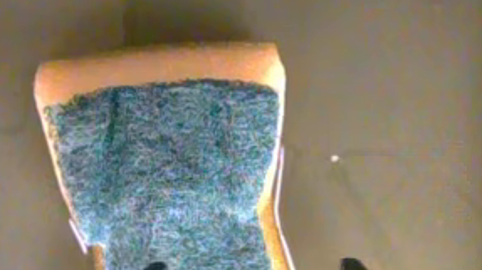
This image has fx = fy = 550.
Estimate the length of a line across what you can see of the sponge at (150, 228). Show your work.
Physical span ~ 4.7 cm
Opposite edges: (75, 234), (279, 218)
Span in pixels = sqrt((279 - 75)**2 + (234 - 218)**2) = 205 px
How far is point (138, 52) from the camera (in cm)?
12.4
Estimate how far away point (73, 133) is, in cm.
11.0
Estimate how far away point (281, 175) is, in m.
0.145
